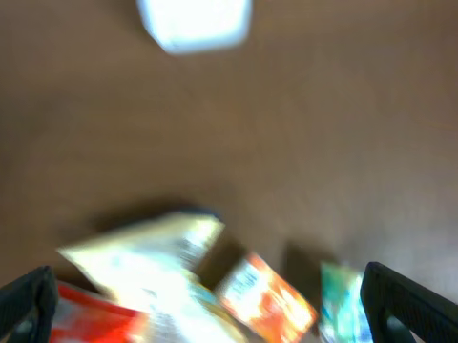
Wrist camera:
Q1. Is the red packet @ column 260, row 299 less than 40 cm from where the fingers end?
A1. Yes

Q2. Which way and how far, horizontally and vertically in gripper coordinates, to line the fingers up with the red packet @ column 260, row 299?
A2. 4.0 cm right, then 13.2 cm down

